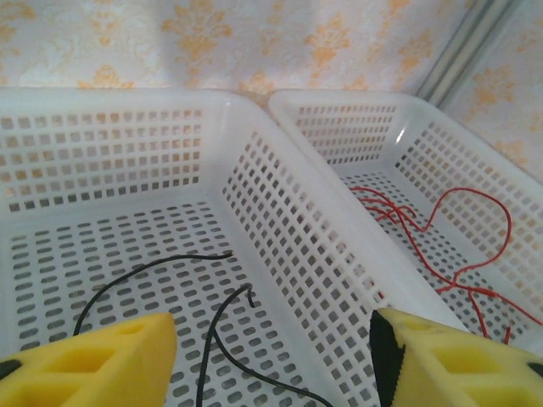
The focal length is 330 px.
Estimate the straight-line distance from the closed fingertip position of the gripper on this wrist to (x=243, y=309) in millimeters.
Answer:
191

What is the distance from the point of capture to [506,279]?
1.248ft

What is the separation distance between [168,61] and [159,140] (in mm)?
69

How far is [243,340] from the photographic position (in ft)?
0.846

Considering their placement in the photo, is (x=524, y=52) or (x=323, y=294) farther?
(x=524, y=52)

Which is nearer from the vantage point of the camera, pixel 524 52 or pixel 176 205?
pixel 176 205

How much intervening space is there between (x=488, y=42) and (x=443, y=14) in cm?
7.2

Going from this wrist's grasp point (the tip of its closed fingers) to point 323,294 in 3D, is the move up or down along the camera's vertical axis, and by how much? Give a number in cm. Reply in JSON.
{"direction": "down", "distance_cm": 3.3}

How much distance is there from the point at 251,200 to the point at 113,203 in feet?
0.425

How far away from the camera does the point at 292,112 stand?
36.4 centimetres

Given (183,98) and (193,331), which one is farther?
(183,98)

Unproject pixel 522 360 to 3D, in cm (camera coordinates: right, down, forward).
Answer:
(4.8, 3.0, 6.3)

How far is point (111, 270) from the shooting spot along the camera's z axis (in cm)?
26.9

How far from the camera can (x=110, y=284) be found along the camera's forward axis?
0.837ft

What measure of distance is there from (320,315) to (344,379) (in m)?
0.046

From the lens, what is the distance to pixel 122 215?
1.020 feet

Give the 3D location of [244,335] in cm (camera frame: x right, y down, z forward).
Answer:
(-1.8, 10.3, 26.1)

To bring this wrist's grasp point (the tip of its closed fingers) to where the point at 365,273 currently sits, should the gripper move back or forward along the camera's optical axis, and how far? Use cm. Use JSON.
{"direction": "forward", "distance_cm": 13.0}

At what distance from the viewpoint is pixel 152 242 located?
29.8cm

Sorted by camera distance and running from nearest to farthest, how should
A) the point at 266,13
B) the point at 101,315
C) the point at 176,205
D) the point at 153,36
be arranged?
the point at 101,315 < the point at 153,36 < the point at 266,13 < the point at 176,205

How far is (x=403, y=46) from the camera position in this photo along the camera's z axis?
40.1 centimetres

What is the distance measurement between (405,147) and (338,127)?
126 millimetres

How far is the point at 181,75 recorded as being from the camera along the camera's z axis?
298mm

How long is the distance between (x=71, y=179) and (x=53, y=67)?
9.0cm

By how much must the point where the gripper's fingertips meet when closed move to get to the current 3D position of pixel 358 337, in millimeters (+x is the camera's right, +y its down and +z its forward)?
(61, 56, 134)

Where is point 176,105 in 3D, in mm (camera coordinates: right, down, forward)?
(-81, -88, 297)

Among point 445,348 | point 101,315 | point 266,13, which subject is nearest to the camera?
point 445,348
